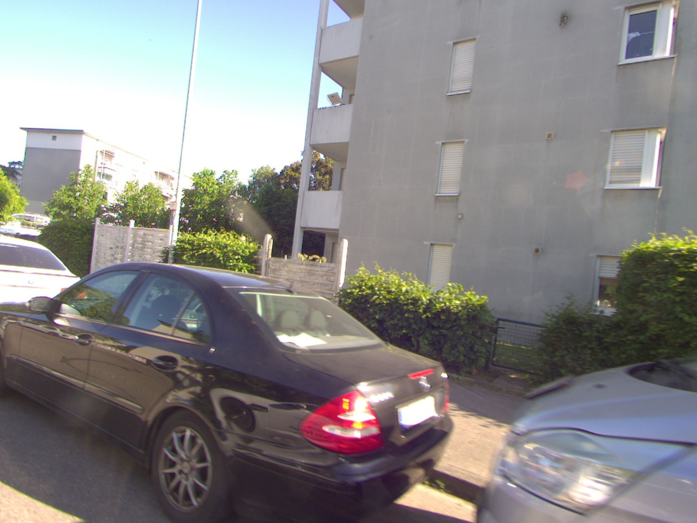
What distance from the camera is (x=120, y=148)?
2693 inches

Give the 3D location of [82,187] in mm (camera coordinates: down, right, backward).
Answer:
(-9611, -35890, -57857)

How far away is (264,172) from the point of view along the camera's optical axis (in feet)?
187

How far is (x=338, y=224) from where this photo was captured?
13788mm

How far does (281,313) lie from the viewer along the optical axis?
2843 mm

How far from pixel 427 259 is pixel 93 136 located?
6722cm

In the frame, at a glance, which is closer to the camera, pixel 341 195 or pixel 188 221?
pixel 341 195

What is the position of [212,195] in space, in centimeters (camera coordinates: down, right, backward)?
(-628, -1363, -4297)

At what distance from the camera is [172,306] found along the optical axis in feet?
10.9

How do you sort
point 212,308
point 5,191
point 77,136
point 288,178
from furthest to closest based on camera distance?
point 77,136, point 288,178, point 5,191, point 212,308

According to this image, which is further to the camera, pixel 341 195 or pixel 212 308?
pixel 341 195

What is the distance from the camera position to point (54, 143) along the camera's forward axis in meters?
63.2

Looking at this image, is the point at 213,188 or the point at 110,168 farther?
the point at 110,168

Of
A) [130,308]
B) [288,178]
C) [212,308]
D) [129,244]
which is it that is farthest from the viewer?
[288,178]

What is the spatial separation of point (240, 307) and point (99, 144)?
244 feet

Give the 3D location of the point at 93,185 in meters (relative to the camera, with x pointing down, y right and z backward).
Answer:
(-9.85, -34.71, -58.37)

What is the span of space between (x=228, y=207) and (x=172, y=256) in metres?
33.0

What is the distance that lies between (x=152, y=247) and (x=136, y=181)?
5607 cm

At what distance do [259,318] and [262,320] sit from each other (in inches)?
2.8

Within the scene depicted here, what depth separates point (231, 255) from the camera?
9.21 meters

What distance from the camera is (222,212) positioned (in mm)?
43081

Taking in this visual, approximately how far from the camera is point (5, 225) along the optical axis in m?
30.0

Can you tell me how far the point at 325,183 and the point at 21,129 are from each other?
53627 mm
